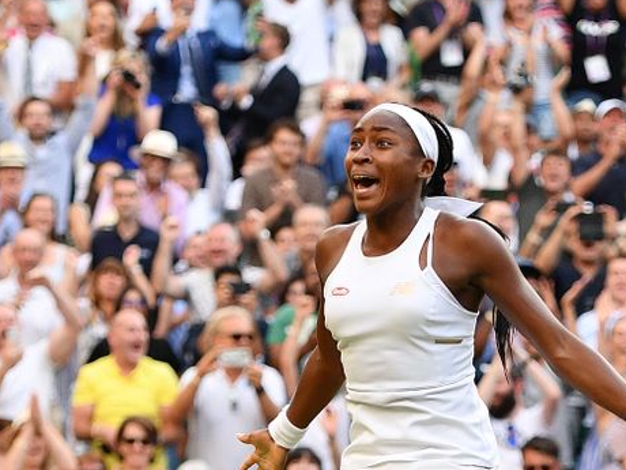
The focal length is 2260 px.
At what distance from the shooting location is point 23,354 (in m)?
11.9

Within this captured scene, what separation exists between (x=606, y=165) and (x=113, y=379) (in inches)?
166

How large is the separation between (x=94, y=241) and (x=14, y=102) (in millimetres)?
2262

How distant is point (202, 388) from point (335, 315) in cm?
554

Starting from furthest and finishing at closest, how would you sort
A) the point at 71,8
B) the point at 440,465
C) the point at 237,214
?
the point at 71,8 → the point at 237,214 → the point at 440,465

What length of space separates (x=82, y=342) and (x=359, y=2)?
4.24 meters

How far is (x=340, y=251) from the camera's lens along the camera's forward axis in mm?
6282

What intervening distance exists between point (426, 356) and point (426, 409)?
14 cm

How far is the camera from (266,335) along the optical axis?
12616 mm

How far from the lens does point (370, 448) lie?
6.11 meters

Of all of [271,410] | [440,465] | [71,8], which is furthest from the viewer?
[71,8]

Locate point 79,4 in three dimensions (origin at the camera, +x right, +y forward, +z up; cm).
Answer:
(-170, 1644, 167)

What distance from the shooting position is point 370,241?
20.3 ft

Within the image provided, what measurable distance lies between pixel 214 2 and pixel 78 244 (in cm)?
317

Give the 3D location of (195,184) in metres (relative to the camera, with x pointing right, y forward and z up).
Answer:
(-0.73, 14.01, 0.31)

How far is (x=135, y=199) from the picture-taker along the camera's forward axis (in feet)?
43.6

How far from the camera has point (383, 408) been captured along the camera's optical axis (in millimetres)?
6098

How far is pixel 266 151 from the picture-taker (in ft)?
46.4

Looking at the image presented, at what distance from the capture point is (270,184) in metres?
13.8

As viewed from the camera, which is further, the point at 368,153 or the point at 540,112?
the point at 540,112

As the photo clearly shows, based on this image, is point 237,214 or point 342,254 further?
point 237,214

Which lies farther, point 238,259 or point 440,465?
point 238,259

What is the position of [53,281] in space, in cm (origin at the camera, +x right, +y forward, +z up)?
(-138, 1203, -25)
